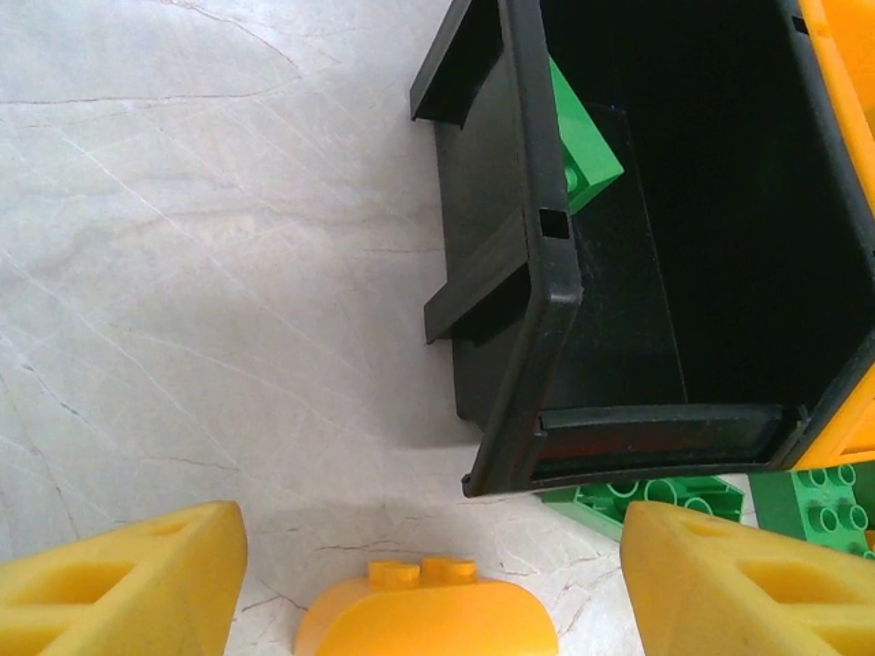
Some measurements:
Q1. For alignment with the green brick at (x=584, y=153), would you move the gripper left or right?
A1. Going by the photo, right.

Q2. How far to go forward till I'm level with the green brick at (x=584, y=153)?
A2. Looks like 131 millimetres.

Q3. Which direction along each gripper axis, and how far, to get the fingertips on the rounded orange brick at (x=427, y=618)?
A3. You'd move 1 millimetre left, 46 millimetres down and 17 millimetres forward.

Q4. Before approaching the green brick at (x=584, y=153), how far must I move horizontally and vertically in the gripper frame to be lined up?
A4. The alignment correction needed for the green brick at (x=584, y=153) in the end effector's frame is 55 millimetres right and 45 millimetres up.

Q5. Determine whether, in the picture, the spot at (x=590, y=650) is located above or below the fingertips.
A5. In the picture, the spot at (x=590, y=650) is below the fingertips.

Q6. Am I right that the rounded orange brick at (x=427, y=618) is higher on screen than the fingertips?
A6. No.

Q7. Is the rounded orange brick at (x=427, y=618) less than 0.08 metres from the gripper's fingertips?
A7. yes

